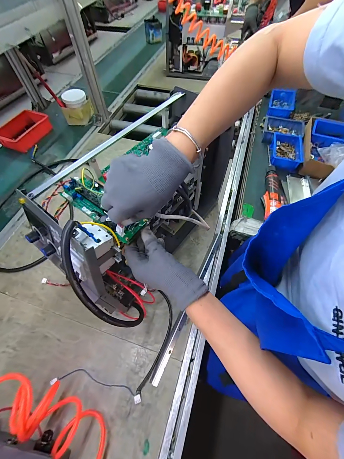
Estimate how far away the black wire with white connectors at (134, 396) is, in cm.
44.2
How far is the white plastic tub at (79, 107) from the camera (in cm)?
92.0
